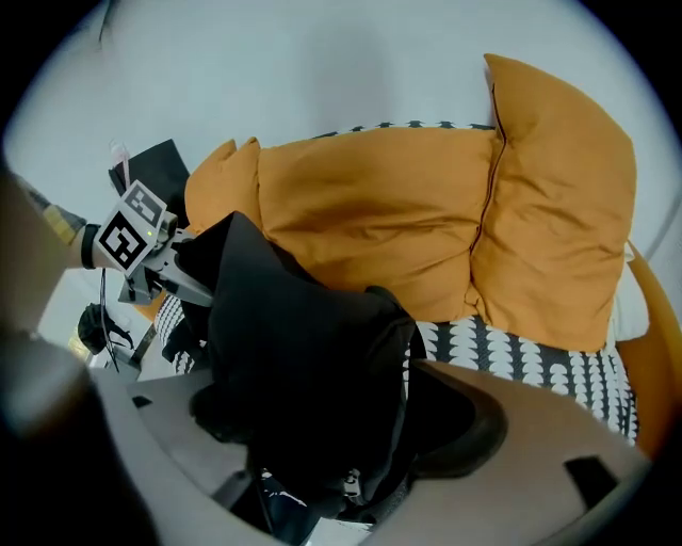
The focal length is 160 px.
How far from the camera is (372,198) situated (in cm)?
23.2

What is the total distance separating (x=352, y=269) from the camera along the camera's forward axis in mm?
255

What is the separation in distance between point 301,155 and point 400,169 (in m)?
0.189

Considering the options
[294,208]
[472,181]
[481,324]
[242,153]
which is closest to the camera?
[472,181]

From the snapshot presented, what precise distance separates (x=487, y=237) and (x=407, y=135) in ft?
0.676

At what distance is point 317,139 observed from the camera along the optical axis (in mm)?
264

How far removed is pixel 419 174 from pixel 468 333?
0.255 m

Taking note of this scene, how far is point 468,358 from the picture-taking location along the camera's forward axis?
18.6cm

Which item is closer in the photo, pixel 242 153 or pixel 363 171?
pixel 363 171

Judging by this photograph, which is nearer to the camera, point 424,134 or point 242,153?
point 424,134

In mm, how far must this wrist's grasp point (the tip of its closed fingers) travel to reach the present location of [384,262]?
166

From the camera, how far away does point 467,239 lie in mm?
219

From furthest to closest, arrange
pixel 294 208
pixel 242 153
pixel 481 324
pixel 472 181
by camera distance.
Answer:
pixel 242 153, pixel 294 208, pixel 481 324, pixel 472 181

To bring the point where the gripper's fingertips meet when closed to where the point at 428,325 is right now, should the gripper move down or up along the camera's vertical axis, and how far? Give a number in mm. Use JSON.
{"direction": "down", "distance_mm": 26}

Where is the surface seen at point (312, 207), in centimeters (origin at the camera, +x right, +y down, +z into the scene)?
(-5.1, -12.4, 27.5)

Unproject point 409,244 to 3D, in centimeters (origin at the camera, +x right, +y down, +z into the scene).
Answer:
(10.2, -4.7, 22.7)

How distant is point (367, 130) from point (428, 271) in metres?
0.264

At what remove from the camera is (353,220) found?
0.851 feet

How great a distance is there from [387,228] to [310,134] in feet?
1.210

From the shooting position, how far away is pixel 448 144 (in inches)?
6.99

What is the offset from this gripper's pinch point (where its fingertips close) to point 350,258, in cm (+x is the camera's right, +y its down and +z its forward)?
(2.1, -8.1, 15.1)

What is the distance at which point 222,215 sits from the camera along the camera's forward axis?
0.440 metres

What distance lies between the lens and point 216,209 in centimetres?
43.4

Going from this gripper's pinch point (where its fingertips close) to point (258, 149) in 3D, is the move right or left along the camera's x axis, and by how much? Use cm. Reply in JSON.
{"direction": "left", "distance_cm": 21.3}

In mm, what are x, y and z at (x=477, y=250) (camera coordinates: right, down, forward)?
(230, -44, 222)

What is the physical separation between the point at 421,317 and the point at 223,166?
644 mm

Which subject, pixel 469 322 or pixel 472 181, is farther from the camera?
pixel 469 322
